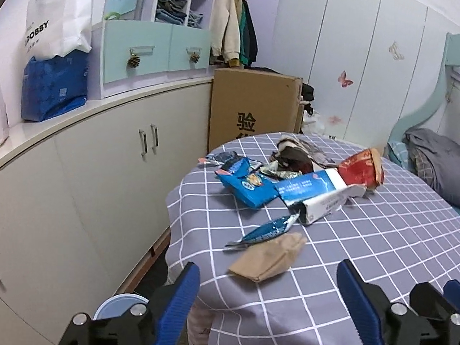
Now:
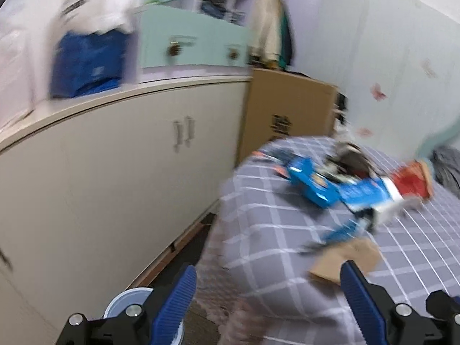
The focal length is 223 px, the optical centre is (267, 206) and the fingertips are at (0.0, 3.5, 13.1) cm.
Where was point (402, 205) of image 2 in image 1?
[342, 195]
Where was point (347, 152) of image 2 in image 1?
[285, 148]
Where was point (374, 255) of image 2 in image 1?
[300, 248]
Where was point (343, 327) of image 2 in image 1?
[261, 318]
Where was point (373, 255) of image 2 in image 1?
[299, 248]
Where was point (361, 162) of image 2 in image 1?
[304, 156]
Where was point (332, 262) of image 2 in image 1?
[251, 258]
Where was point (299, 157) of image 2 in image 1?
[242, 158]
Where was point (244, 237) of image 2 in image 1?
[181, 241]
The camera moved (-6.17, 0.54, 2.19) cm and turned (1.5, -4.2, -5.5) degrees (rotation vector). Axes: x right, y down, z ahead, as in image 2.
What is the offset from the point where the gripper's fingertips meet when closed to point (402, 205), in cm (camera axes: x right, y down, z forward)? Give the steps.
Same point in image 1: (342, 195)
Lens distortion: too large to triangulate
Depth ~ 27.0 cm
Right of the camera ~ 18.9 cm
Down from the camera ~ -0.1 cm
From the fingertips = (right, down, depth) - fingertips = (18.9, -0.1, 27.0) - (0.0, 3.5, 13.1) = (18.9, -3.6, 13.9) cm
Between the fingers? no
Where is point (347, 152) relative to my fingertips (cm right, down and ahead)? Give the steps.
Same point in image 1: (285, 148)
Lens distortion: too large to triangulate
Depth ~ 33.4 cm
Right of the camera ~ 12.9 cm
Down from the camera ~ -8.6 cm
From the fingertips = (right, down, depth) - fingertips = (12.9, -8.6, 33.4) - (0.0, 3.5, 13.1) = (12.9, -12.1, 20.3) cm
Between the fingers? no
